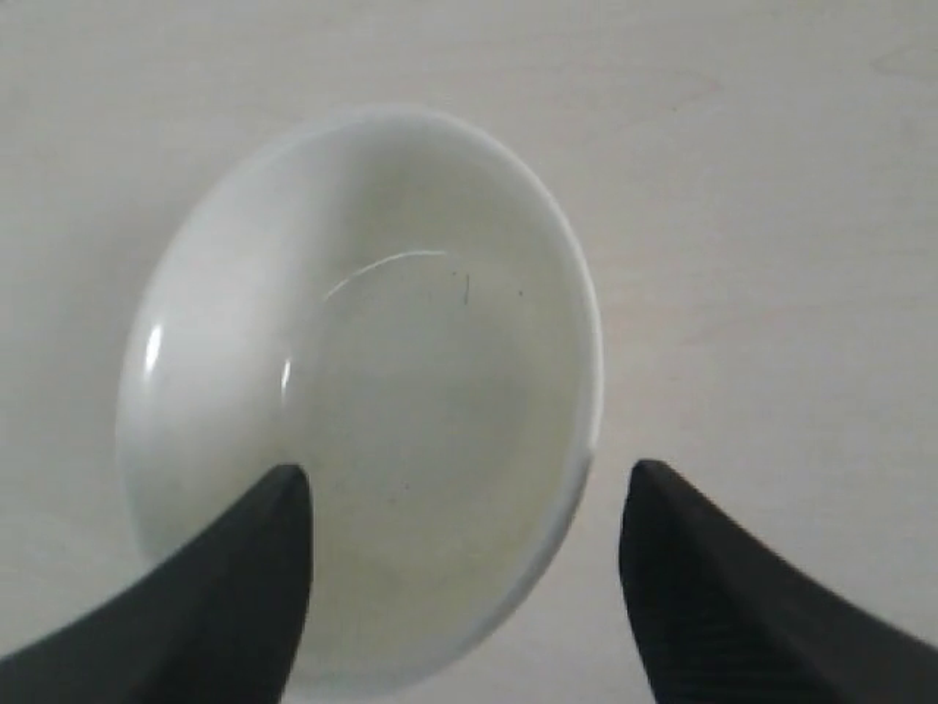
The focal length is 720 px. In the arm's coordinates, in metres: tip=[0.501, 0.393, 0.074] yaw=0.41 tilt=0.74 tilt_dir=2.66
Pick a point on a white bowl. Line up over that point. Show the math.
White bowl: pixel (370, 314)
Where the gripper would land: (592, 500)
Offset right in the image ≈ -0.068 m
Offset up in the image ≈ 0.051 m
Image right, in the arm's axes = (cos(yaw), sin(yaw)) = (cos(0.41), sin(0.41)) = (0.917, 0.399)
Image up, in the arm's axes = (-sin(yaw), cos(yaw)) = (-0.399, 0.917)
Move = offset right · image right + offset up · image up = -0.068 · (0.917, 0.399) + 0.051 · (-0.399, 0.917) = (-0.083, 0.020) m
Target = tip + move = (0.501, 0.393) + (-0.083, 0.020) = (0.418, 0.413) m
Length of the move = √((-0.083)² + 0.020²) = 0.085 m
Lined up before the move (within 0.02 m)? 0.085 ≥ 0.02, so no
